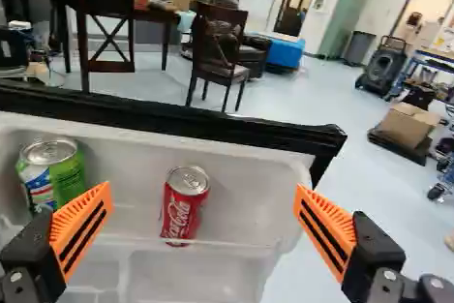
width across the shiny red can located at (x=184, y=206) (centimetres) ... 5
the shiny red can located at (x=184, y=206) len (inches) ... 4
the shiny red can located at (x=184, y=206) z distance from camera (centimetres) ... 27
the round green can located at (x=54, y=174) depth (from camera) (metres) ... 0.24
